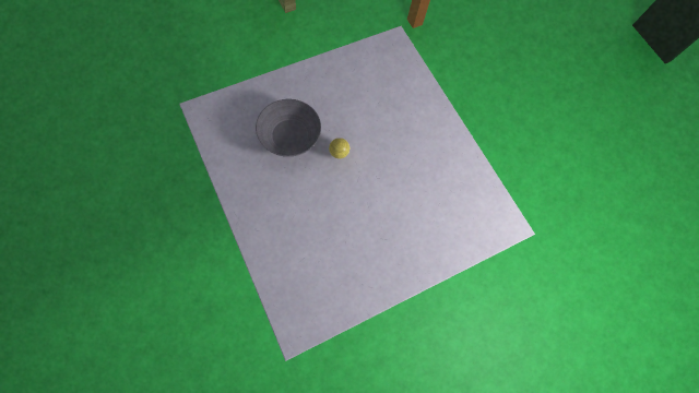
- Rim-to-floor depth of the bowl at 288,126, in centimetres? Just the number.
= 5
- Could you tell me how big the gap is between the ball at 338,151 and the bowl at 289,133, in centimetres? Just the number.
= 3
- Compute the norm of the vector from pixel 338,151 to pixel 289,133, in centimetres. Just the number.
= 16
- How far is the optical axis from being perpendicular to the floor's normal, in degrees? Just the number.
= 69
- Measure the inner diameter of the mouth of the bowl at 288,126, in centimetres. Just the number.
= 17
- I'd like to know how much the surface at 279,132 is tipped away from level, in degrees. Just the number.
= 1
